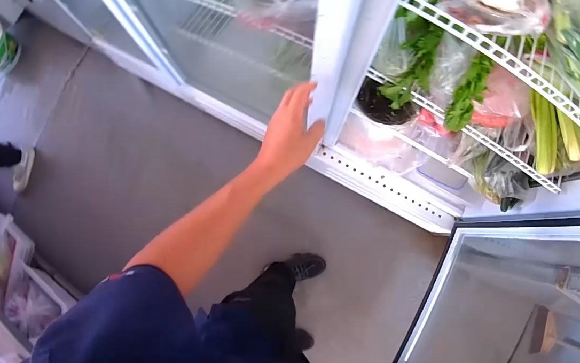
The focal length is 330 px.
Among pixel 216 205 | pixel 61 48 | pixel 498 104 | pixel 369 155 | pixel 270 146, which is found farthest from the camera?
pixel 61 48

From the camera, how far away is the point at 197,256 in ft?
1.24

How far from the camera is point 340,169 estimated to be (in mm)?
1152

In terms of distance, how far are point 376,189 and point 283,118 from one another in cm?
77.7

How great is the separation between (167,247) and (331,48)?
357 mm

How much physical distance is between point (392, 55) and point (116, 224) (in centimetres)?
180.1

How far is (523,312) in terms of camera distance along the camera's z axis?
1200 millimetres

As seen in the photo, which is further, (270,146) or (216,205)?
(270,146)

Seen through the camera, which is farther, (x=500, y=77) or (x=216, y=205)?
(x=500, y=77)

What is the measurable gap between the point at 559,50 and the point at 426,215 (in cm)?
88.9

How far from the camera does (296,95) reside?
1.561ft

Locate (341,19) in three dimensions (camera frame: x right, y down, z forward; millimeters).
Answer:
(61, -213, 393)

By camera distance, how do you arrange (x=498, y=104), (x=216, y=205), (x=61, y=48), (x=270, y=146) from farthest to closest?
(x=61, y=48) → (x=498, y=104) → (x=270, y=146) → (x=216, y=205)

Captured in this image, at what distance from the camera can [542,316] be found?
1.23 m

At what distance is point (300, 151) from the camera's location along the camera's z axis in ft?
1.51

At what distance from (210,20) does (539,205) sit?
1011 millimetres

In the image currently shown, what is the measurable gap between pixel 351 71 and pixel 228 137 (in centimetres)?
101.3

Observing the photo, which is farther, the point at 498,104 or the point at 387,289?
the point at 387,289

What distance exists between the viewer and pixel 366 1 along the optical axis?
35.4cm

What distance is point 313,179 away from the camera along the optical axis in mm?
1378

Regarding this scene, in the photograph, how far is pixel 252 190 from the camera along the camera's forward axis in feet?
1.43

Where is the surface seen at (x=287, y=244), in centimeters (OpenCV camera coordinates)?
(-1.5, 26.8, 139.5)

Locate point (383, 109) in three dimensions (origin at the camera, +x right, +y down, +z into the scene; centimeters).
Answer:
(22.9, -18.0, 78.0)
